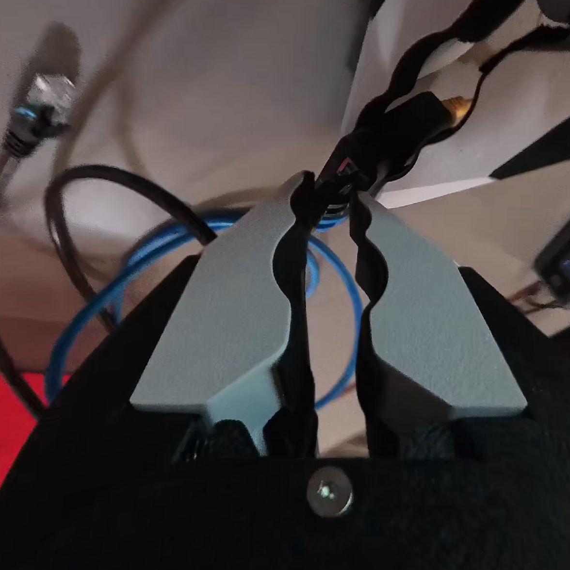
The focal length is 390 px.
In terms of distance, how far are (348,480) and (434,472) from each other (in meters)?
0.011

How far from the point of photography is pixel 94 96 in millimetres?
163

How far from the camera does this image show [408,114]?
0.469ft

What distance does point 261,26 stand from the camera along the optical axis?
5.78 inches

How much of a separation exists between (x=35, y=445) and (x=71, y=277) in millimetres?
191

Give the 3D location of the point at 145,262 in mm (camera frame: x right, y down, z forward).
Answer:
(-72, -15, 220)

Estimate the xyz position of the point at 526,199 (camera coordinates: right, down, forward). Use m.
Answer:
(0.181, -0.065, 0.265)

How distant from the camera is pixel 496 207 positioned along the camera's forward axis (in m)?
0.268

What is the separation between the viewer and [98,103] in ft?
0.543

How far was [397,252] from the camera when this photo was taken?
95 millimetres

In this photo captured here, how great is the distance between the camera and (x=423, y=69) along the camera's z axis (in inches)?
5.76

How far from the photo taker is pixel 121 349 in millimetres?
82

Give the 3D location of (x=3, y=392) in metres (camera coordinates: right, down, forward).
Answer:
(-0.184, 0.065, 0.304)

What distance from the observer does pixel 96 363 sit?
3.14 inches
